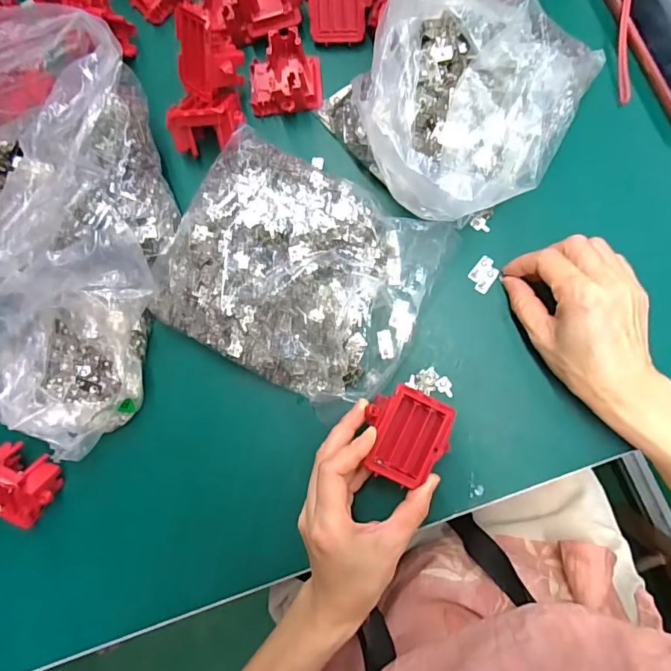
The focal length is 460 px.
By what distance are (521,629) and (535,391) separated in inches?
6.63

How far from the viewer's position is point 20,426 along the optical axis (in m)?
0.361

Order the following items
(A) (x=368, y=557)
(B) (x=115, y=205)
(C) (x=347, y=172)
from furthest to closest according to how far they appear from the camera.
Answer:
(C) (x=347, y=172) → (B) (x=115, y=205) → (A) (x=368, y=557)

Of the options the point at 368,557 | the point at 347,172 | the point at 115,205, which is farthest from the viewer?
the point at 347,172

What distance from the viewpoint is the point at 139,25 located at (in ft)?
1.480

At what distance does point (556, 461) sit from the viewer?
1.188 feet

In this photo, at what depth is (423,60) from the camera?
1.242ft

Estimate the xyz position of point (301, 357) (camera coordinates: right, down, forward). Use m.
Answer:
(-0.028, 0.018, 0.376)

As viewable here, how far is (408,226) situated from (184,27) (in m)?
0.255

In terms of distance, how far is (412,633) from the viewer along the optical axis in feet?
1.193

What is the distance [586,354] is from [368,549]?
0.199 metres

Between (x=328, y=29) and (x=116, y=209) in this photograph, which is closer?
(x=116, y=209)

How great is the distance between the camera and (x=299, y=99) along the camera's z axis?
0.402m

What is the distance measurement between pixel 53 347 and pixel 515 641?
1.337 ft

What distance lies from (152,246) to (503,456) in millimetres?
333

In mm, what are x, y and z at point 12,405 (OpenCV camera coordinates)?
(-261, 56, 373)

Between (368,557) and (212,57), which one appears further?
(212,57)

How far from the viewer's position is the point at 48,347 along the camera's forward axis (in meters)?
0.384

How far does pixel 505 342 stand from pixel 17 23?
1.338 ft

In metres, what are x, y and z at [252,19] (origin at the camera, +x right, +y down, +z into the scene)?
(-0.074, -0.280, 0.410)

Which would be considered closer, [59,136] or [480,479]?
[59,136]

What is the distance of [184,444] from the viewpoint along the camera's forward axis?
0.420 m

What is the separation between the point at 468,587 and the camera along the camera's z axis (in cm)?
36.8
